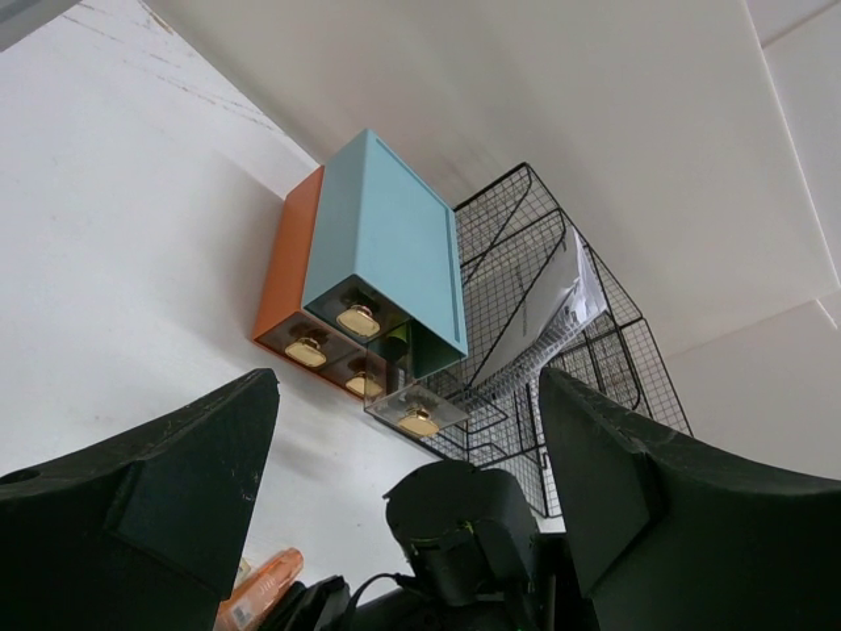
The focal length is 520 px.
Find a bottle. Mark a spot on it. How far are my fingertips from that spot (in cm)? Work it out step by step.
Where the fingertips would meet: at (403, 379), depth ≈ 14.9 cm
Bottle: at (267, 585), depth ≈ 39.1 cm
Forward = object depth - fingertip depth = 39.1 - 14.9 = 24.2 cm
Right of the fingertips ≈ -11.4 cm
Down from the fingertips ≈ 18.5 cm
Straight-line distance = sqrt(forward^2 + right^2 + down^2) = sqrt(24.2^2 + (-11.4)^2 + 18.5^2) = 32.5 cm
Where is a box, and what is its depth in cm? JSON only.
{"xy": [384, 270], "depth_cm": 47.0}
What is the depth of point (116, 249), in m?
0.429
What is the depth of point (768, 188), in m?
0.790
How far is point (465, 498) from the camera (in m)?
0.266
